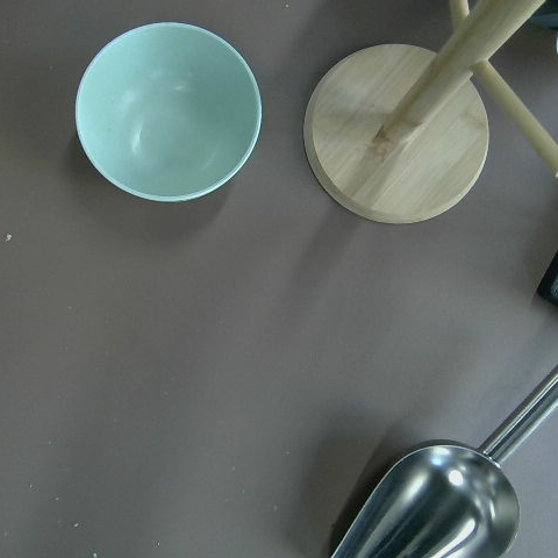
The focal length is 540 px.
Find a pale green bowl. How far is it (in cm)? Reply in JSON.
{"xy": [167, 111], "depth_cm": 43.9}
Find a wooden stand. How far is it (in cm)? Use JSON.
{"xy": [395, 128], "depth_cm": 41.3}
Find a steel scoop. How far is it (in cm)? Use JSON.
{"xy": [436, 506], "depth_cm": 39.9}
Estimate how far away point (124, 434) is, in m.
0.418
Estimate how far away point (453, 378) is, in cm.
42.7
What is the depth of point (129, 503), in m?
0.413
